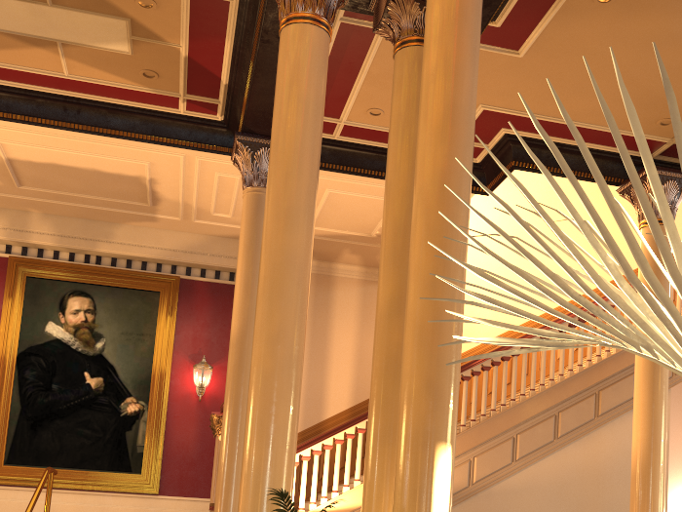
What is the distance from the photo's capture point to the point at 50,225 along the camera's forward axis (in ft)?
43.6

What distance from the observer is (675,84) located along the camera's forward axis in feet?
27.1

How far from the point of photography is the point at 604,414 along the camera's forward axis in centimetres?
1076

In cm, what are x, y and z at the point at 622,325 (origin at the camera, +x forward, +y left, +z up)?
(50, -17, -4)

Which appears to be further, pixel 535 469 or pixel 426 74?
pixel 535 469

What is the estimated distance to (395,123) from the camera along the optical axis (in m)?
6.27

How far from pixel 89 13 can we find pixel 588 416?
731cm

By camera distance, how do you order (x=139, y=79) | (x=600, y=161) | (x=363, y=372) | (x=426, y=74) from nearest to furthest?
(x=426, y=74), (x=139, y=79), (x=600, y=161), (x=363, y=372)

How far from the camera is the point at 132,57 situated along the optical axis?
28.3 feet

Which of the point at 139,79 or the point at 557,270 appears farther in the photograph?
the point at 557,270

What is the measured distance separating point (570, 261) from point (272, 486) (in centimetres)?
1134

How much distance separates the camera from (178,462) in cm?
1297

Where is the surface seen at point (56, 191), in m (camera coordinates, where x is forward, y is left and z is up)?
(12.40, 3.96, 0.84)

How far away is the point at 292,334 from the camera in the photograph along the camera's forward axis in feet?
18.4

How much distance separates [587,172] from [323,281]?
232 inches

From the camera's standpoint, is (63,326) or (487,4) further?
(63,326)

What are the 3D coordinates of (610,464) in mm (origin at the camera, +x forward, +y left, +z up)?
(10593, -3546, -2666)

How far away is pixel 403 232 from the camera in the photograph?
5.95 meters

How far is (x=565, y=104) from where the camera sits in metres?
8.78

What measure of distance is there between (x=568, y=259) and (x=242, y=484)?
11331mm

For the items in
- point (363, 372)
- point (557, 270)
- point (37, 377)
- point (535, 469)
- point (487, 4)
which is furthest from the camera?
point (557, 270)

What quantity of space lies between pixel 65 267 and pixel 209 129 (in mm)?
4909

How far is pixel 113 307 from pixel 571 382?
23.4 feet
